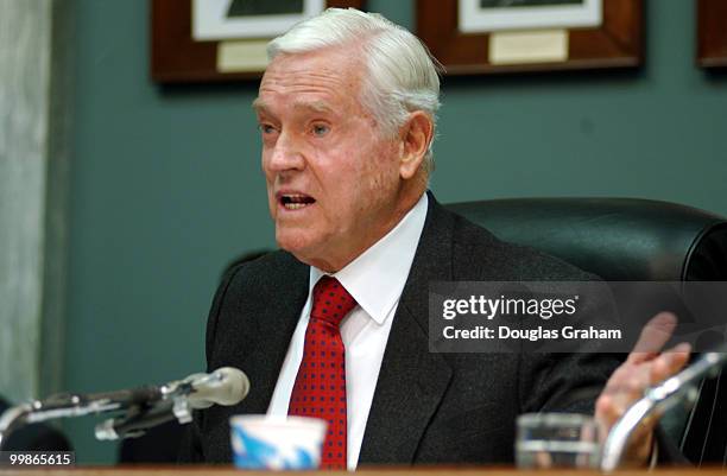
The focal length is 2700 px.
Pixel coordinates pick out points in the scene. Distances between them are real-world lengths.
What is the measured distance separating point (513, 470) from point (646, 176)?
433 centimetres

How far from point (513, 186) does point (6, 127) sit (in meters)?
1.56

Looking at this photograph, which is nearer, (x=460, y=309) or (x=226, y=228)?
(x=460, y=309)

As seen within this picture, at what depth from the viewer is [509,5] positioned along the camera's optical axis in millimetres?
7121

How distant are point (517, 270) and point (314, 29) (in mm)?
605

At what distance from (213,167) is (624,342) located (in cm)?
330

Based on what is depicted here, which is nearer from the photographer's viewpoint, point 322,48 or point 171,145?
point 322,48

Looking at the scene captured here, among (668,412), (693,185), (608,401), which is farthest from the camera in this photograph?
(693,185)

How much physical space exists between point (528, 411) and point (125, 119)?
3580mm

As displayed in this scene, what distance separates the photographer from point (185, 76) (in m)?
7.65

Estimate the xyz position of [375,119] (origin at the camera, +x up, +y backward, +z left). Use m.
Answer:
(0.22, -5.00, -0.02)

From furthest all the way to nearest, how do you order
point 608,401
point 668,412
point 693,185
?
point 693,185, point 668,412, point 608,401

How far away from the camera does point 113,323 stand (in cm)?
795

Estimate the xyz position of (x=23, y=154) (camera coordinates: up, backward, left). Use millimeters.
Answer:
(242, -7863, 991)

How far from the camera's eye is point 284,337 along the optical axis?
16.6 feet

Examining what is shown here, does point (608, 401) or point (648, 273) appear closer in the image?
point (608, 401)

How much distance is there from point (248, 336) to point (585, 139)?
218 centimetres

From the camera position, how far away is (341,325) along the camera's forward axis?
493 cm

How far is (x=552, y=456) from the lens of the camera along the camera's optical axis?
2.89 m

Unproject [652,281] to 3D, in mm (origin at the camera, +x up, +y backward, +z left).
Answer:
(-77, -4711, -505)

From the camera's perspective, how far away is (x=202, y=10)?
25.1 feet

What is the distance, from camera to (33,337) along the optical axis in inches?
310

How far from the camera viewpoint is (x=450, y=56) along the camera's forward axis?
284 inches
